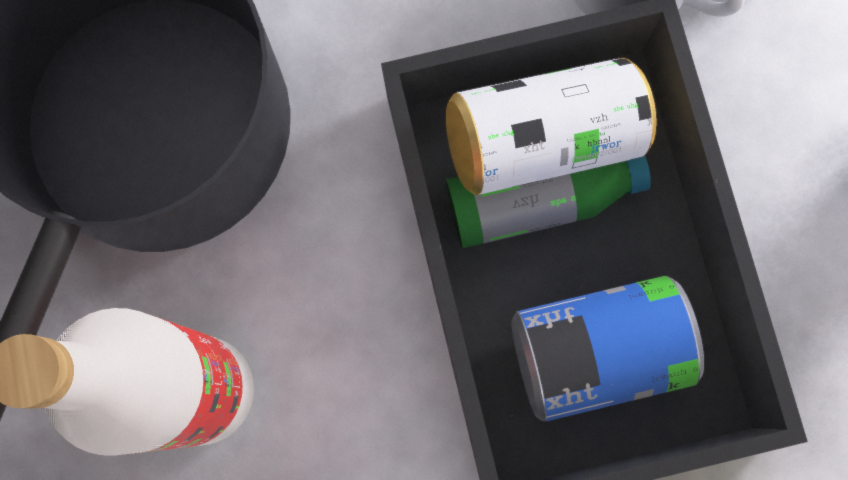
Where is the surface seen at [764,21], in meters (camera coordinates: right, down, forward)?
(0.251, -0.161, 0.746)

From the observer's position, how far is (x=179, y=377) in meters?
0.519

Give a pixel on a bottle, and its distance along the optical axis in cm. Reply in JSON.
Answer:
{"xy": [129, 383], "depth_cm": 48.4}

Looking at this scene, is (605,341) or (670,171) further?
(670,171)

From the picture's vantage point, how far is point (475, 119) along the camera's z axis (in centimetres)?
61.3

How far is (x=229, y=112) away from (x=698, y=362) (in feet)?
1.222

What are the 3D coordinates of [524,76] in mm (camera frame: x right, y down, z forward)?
(73, -119, 734)

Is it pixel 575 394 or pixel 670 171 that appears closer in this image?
pixel 575 394

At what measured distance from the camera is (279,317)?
71.5 centimetres

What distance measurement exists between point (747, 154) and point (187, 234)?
15.77 inches

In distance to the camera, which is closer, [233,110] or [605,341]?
[605,341]

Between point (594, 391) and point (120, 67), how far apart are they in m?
0.414

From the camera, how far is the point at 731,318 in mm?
680

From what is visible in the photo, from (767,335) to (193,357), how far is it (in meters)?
0.350

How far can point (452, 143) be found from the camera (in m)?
0.660

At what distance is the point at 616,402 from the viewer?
651 mm

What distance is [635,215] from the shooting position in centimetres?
71.9

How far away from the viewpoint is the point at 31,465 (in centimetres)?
70.1
